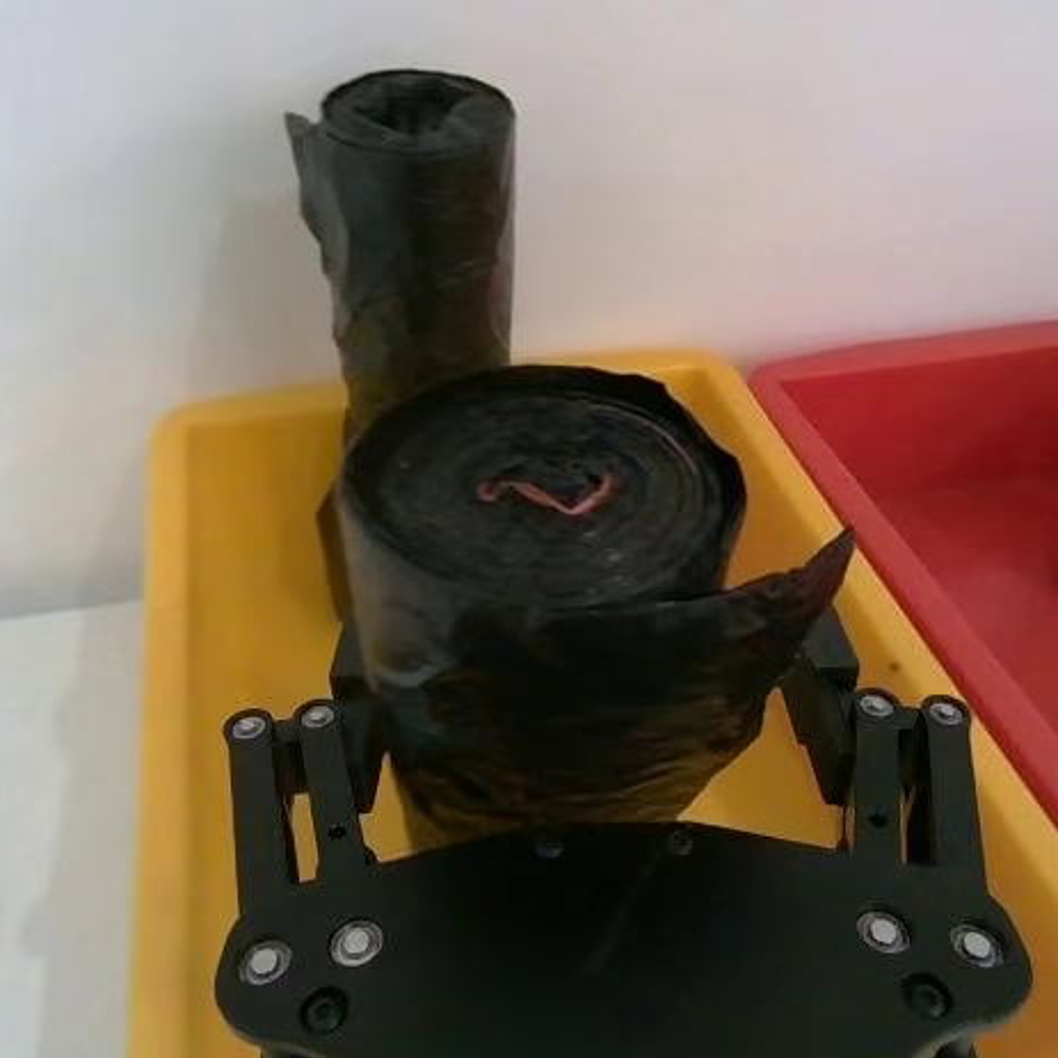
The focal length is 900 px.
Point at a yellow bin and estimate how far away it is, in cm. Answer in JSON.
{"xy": [211, 638], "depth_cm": 24.0}
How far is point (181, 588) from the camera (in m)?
0.221
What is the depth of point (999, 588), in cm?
34.2
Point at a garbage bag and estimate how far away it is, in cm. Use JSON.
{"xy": [405, 165], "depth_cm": 19.2}
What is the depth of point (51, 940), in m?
0.229
